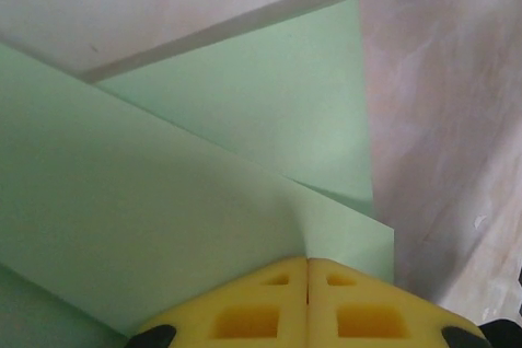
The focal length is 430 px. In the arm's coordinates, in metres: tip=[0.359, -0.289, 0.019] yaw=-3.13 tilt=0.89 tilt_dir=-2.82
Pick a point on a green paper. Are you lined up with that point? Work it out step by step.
Green paper: at (109, 207)
Going straight down, the gripper lands at: (292, 274)
Error right in the image ~ -0.040 m
Error up in the image ~ 0.028 m
Image right, in the arm's axes = (cos(yaw), sin(yaw)) = (cos(-3.13), sin(-3.13)) = (-1.000, -0.012)
Image up, in the arm's axes = (-sin(yaw), cos(yaw)) = (0.012, -1.000)
Move = error right * image right + error up * image up = -0.040 * (-1.000, -0.012) + 0.028 * (0.012, -1.000) = (0.040, -0.028) m
Target = tip + move = (0.359, -0.289) + (0.040, -0.028) = (0.399, -0.317) m
Length of the move = sqrt(0.040**2 + (-0.028)**2) = 0.049 m
Lined up (within 0.02 m)? 0.049 >= 0.02, so no
